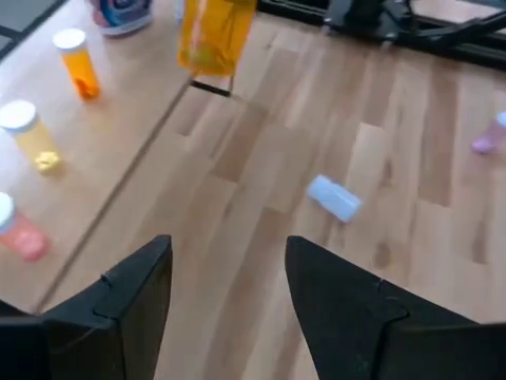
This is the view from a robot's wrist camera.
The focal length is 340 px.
Q: What's the end-to-end length of the yellowish vial seen at (18, 119)?
A: 4.0 cm
B: 6.2 cm
C: 15.1 cm
D: 9.7 cm
A: B
Q: From this vantage point, how far off is the yellowish vial seen at (18, 119)?
A: 50.4 cm
B: 24.1 cm
C: 105.5 cm
D: 220.8 cm
A: B
Q: Give your best guess for how wide the yellowish vial seen at (18, 119) is.
A: 2.4 cm
B: 4.1 cm
A: A
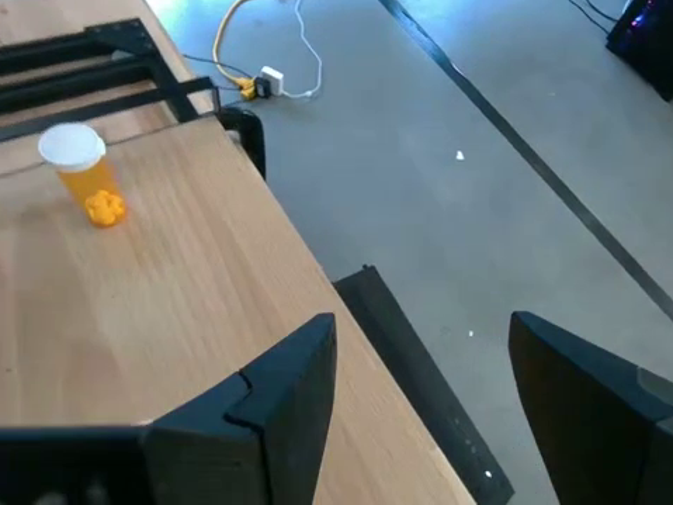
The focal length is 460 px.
Q: What's the end-to-end length of the orange bottle seen at (70, 144)?
A: 6.3 cm
B: 9.8 cm
C: 2.6 cm
D: 4.0 cm
A: A
Q: From this vantage point, how far off is the orange bottle seen at (70, 144)?
A: 21.8 cm
B: 7.1 cm
C: 12.5 cm
A: A
